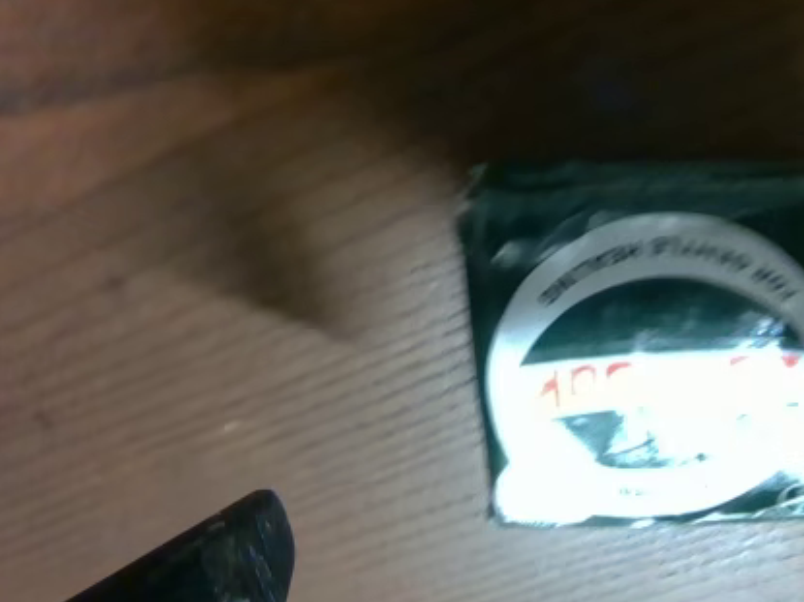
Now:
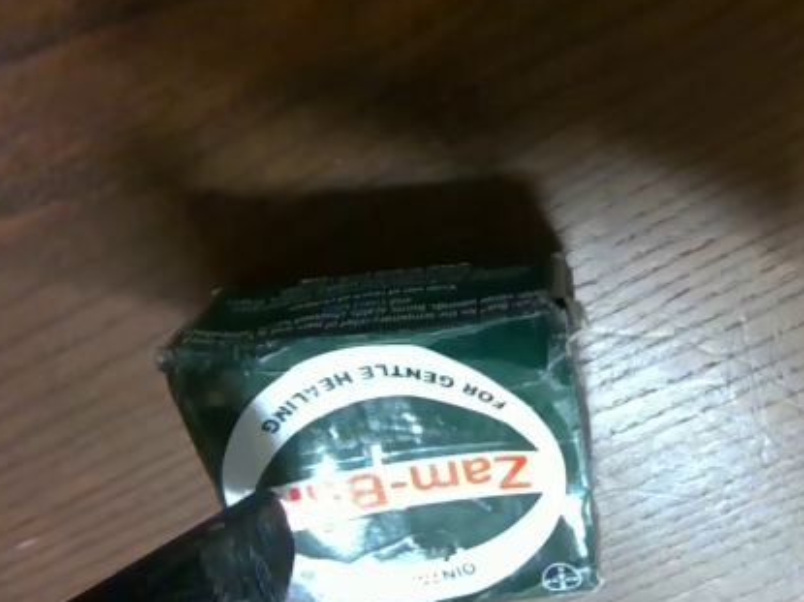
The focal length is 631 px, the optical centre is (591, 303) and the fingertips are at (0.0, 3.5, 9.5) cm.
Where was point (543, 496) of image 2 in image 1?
[798, 407]
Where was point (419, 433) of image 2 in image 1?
[689, 322]
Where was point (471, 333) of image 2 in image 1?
[782, 209]
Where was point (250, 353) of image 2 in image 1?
[559, 207]
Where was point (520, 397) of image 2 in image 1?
out of view
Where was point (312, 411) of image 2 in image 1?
[594, 283]
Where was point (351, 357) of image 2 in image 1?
[652, 224]
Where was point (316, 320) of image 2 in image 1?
[623, 182]
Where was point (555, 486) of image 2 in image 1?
out of view
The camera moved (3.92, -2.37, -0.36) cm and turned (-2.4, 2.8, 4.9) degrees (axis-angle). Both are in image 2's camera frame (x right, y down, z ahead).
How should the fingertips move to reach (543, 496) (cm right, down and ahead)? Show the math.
Match in image 1: (798, 407)
Lens distortion: small
Without the rotation = (798, 407) rotated by (2.4, -2.8, -4.9) degrees = (770, 362)
Parallax in x = 770 - 543 = 227 px
Pixels from centre = 770 - 591 = 179 px
Depth = (focal length · move right - pixels from centre · move ahead) / parallax = (631 · 3.92 - 179 · (-0.36)) / 227 = (2473.52 - (-64.44)) / 227 = 2537.96 / 227 = 11.2 cm
Right of the camera = (x - centre x) · depth / focal length = (543 - 591) · 11.2 / 631 = -0.9 cm
Down from the camera = (y - centre y) · depth / focal length = (496 - 303) · 11.2 / 631 = 3.4 cm
From the fingertips = (right, down, depth) - fingertips = (-0.9, 3.4, 11.2) - (0.0, 3.5, 9.5) = (-0.9, -0.1, 1.7) cm
Between the fingers? maybe
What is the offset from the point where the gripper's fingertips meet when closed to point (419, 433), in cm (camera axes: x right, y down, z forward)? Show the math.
Match in image 1: (689, 322)
Lens distortion: small
Without the rotation = (689, 322) rotated by (2.4, -2.8, -4.9) degrees = (658, 288)
Parallax in x = 658 - 419 = 239 px
Pixels from centre = 658 - 591 = 67 px
Depth = (focal length · move right - pixels from centre · move ahead) / parallax = (631 · 3.92 - 67 · (-0.36)) / 239 = (2473.52 - (-24.12)) / 239 = 2497.64 / 239 = 10.5 cm
Right of the camera = (x - centre x) · depth / focal length = (419 - 591) · 10.5 / 631 = -2.9 cm
Down from the camera = (y - centre y) · depth / focal length = (433 - 303) · 10.5 / 631 = 2.2 cm
From the fingertips = (right, down, depth) - fingertips = (-2.9, 2.2, 10.5) - (0.0, 3.5, 9.5) = (-2.9, -1.3, 1.0) cm
Between the fingers? maybe
